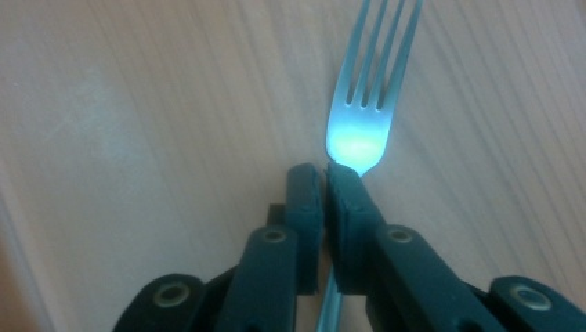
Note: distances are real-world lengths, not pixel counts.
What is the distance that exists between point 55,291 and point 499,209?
0.602 ft

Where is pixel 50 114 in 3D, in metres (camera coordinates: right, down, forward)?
(-0.097, -0.021, 0.120)

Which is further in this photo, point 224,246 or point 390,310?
point 224,246

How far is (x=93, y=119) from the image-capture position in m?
0.120

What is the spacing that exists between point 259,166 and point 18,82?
102 mm

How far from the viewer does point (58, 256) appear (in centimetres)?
11.9

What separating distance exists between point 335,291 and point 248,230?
1.68 inches

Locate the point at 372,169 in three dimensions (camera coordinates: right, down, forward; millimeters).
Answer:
(33, 2, 123)

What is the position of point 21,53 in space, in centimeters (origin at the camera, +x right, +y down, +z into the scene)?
(-10.9, -4.5, 12.0)

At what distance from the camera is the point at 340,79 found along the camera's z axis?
12.2 centimetres

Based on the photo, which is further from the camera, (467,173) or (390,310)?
(467,173)

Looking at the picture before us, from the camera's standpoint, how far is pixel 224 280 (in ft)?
0.209

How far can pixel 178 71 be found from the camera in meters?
0.121

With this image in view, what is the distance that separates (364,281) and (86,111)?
122 millimetres

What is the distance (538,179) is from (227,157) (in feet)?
0.427

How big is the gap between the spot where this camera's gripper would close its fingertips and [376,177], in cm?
2.8

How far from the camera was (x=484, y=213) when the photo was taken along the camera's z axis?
124 mm

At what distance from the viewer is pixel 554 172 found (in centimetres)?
12.6

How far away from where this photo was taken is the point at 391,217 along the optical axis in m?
0.123

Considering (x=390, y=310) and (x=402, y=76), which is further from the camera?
(x=402, y=76)

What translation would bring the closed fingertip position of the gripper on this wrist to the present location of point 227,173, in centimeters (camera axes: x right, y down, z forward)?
(-3.5, -0.3, 0.9)

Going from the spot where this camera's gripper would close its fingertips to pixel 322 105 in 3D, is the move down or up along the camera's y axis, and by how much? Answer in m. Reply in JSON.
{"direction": "up", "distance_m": 0.031}

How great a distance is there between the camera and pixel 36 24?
12.0 cm

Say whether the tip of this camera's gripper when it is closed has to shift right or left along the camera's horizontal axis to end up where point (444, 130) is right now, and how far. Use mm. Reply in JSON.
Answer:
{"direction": "right", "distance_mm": 54}

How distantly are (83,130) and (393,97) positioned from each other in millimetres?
126
